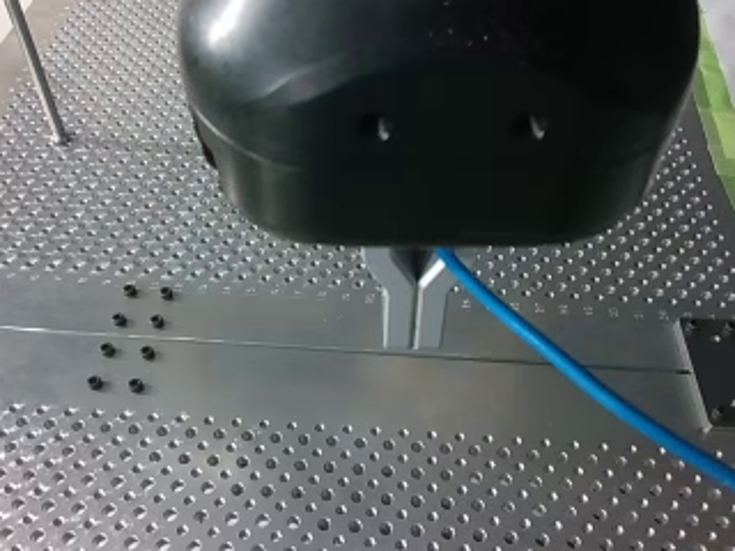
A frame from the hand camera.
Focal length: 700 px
Point [21, 35] — depth? approximately 61.4 cm
In this picture, how far from the camera is point [359, 384]? approximately 52.0 cm
How much distance separates the camera from point [729, 400]? approximately 51.4 cm
Order point [490, 501] and point [118, 109] by distance to the camera: which is closest? point [490, 501]
What's the camera's distance to point [136, 412]? approximately 49.8 cm
Distance of point [359, 343] from the lens? approximately 54.5 cm
